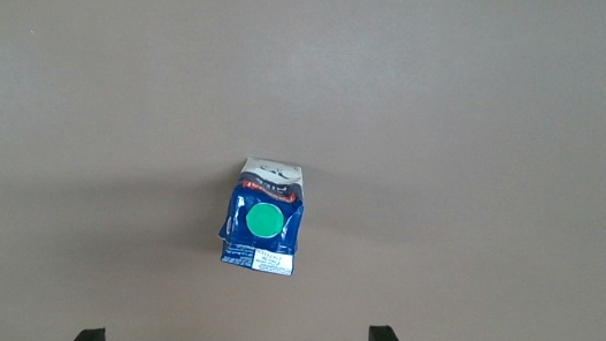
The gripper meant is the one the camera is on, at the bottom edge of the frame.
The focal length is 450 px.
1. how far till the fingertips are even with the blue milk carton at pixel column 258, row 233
24.8 cm
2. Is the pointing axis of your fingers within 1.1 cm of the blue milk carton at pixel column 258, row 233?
No
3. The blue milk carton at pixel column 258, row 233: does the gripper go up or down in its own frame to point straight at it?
Down
